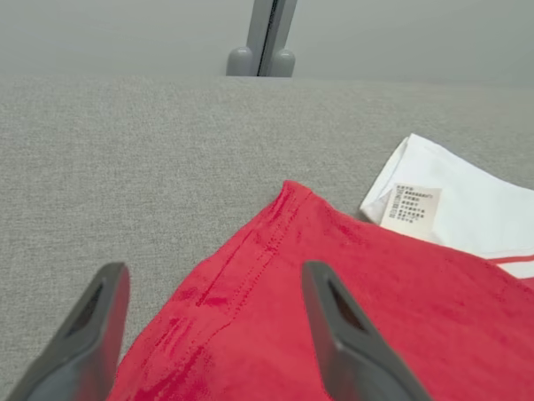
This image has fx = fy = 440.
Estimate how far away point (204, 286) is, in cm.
20.6
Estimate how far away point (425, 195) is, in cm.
23.4
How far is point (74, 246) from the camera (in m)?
0.22
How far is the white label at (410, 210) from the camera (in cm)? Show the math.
True size ≈ 2.7 cm
Endpoints: (407, 235), (414, 185)
Size in the image = sqrt((414 - 407)^2 + (235 - 185)^2) = 50 px
Depth = focal length * true size / size in the image = 440 * 2.7 / 50 = 23.8 cm
